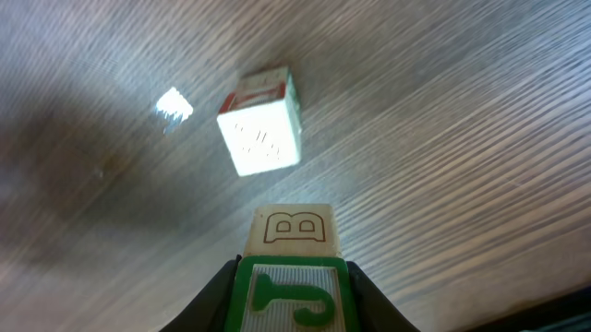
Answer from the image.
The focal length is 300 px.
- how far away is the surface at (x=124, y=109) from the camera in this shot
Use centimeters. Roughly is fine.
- It's roughly 19 centimeters from the lens.
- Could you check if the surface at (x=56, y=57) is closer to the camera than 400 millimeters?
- Yes.
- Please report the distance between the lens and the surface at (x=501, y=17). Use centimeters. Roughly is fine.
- 16 centimeters, roughly.
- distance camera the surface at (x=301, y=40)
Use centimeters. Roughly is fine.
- It's about 16 centimeters away.
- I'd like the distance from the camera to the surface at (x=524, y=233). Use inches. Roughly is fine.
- Looks like 9 inches.
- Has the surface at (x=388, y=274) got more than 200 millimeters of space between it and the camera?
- Yes.
